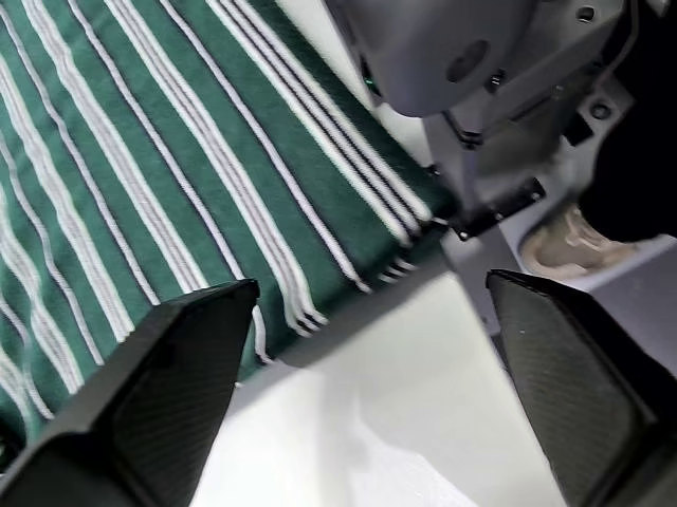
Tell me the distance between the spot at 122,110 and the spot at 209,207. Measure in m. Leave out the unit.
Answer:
0.073
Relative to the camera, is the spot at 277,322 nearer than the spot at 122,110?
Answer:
yes
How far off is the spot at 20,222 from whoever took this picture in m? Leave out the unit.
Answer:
0.154
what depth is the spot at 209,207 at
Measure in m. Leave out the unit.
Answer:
0.125
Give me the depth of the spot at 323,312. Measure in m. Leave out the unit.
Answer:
0.110
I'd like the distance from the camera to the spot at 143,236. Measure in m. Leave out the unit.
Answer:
0.132
